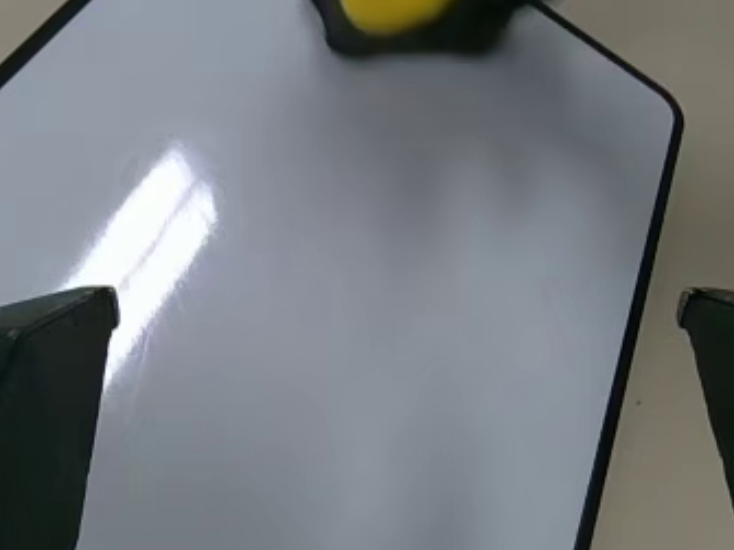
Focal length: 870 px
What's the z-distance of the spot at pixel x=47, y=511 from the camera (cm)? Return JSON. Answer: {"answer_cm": 7.8}
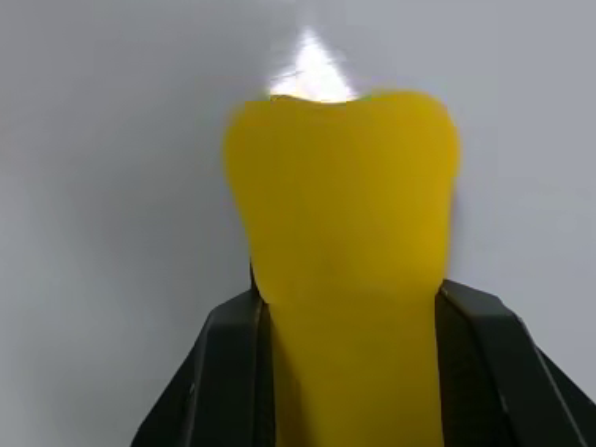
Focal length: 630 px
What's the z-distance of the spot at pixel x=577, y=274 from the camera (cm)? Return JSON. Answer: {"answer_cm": 11.3}
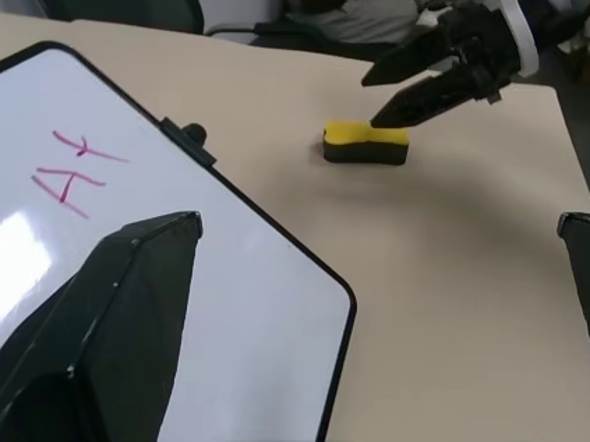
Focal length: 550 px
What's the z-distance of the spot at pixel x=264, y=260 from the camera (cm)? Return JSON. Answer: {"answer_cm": 29.3}
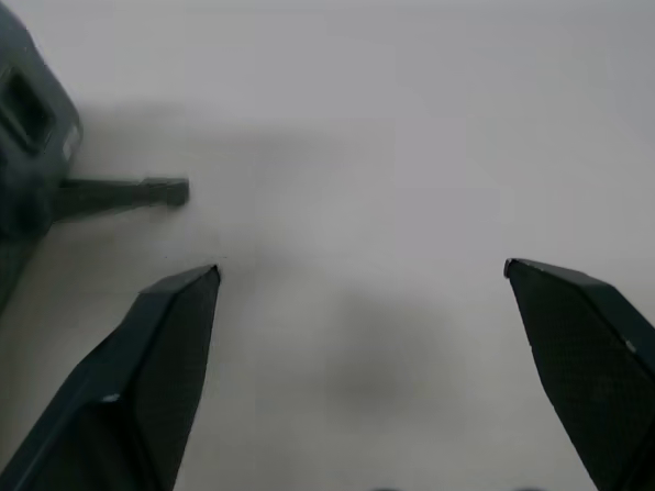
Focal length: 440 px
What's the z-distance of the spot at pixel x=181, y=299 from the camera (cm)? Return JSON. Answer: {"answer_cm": 7.5}
